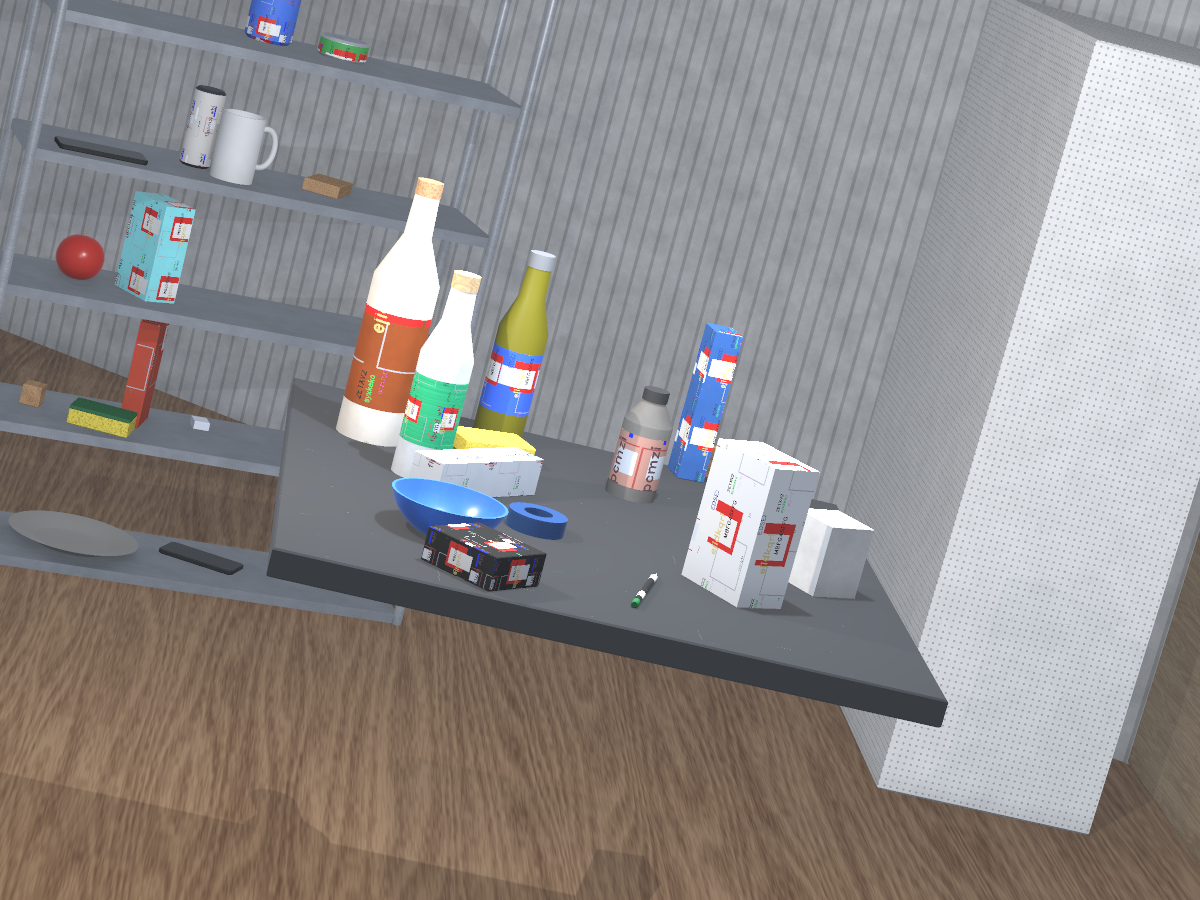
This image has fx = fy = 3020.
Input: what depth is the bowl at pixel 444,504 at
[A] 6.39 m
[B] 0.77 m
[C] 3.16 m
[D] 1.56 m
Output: C
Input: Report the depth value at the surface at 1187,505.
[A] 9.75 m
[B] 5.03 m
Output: B
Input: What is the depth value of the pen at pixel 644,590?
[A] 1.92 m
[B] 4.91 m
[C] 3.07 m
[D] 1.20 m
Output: C
